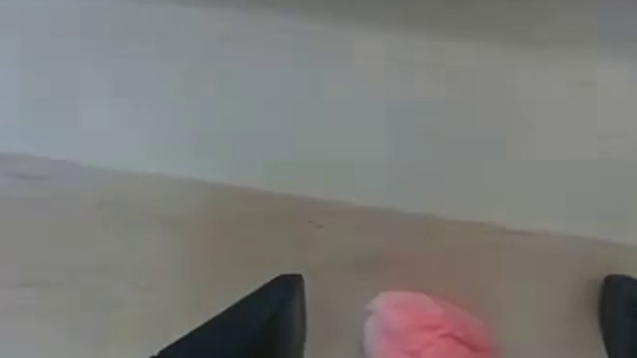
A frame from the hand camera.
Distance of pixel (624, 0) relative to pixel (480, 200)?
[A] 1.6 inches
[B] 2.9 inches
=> A
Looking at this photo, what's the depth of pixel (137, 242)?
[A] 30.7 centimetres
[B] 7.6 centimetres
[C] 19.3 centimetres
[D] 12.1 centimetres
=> D
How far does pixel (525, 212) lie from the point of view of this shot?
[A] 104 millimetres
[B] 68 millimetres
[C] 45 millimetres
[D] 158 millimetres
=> A
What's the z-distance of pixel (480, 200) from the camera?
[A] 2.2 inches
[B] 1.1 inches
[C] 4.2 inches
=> C
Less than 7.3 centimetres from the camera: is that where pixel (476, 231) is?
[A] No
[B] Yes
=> A
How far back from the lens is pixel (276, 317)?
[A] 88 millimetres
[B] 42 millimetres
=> A
